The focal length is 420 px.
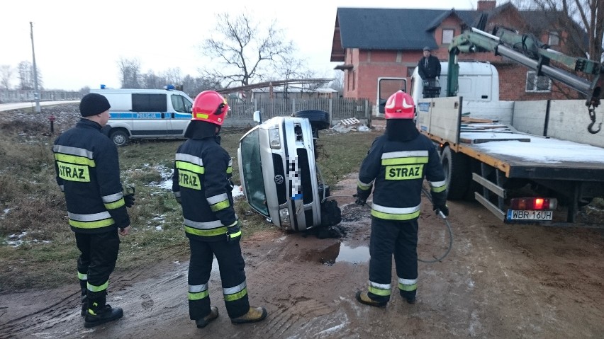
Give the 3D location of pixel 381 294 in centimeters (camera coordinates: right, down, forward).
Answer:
(72, 113, 376)

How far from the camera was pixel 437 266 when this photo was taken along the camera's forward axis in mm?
4750

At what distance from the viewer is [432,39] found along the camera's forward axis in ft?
99.3

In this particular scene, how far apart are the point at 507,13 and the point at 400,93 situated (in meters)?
15.5

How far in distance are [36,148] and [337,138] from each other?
37.2 ft

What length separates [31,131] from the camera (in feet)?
57.1

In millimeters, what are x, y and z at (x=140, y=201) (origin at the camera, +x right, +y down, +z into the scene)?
(-2934, 578, 7531)

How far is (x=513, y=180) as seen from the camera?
5027 mm

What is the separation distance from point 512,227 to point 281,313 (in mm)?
4018

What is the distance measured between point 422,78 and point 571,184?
625 cm

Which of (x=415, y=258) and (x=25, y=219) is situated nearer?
(x=415, y=258)

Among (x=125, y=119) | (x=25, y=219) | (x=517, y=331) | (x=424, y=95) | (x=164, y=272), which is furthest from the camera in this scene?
(x=125, y=119)

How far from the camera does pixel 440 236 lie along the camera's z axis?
576 centimetres

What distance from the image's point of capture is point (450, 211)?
22.4 ft

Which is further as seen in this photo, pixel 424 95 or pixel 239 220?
pixel 424 95

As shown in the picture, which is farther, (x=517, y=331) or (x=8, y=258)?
(x=8, y=258)

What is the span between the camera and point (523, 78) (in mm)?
26516

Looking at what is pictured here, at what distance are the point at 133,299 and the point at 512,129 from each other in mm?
7736

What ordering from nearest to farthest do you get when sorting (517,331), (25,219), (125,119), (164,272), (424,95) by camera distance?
(517,331), (164,272), (25,219), (424,95), (125,119)

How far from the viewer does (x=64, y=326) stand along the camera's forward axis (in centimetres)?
354

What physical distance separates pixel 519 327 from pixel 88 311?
3.63m

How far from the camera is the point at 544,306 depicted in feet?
12.5

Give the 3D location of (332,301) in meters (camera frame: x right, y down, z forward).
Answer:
(0.29, 1.25, 3.96)
